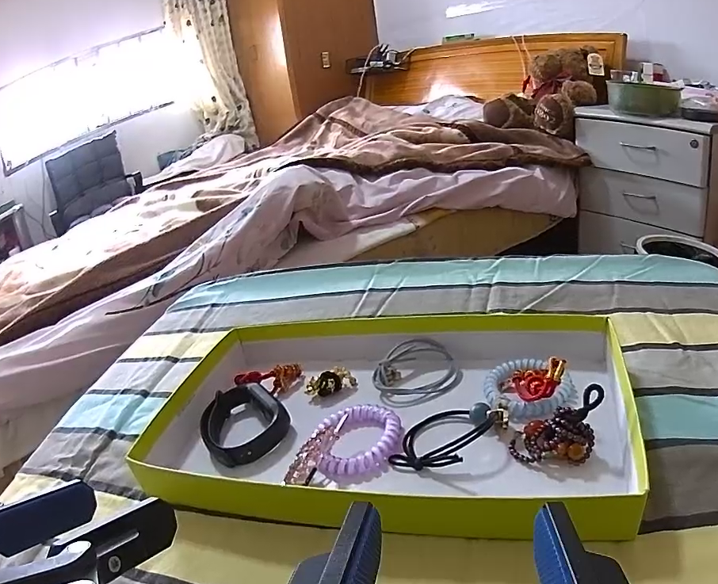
**Between the surface at (98, 404) and the surface at (592, 479), what's the distance? Round it. Tell me briefly.**
I'd say 39 centimetres.

**How far are the surface at (63, 357) and the surface at (87, 574) from each other? Round it. Tell me briefly.**
68 centimetres or so.

**Answer this for the image: the surface at (98, 404) closer to the camera than the surface at (63, 357)? Answer yes or no.**
Yes.

**From where the camera stands, is the surface at (704, 238) or the surface at (573, 566) closer? Tell me briefly.**
The surface at (573, 566) sits closer.

**From the camera, how far is the surface at (60, 271)? Round it. Tell me briefly.**
It's 110 centimetres away.

**Estimate the distance between the camera and the surface at (592, 479). Round it. Tell me briefly.**
Somewhere near 21 centimetres.

**For this image, determine the depth of the surface at (87, 574). Round it. Tell me briefly.**
Around 10 centimetres.

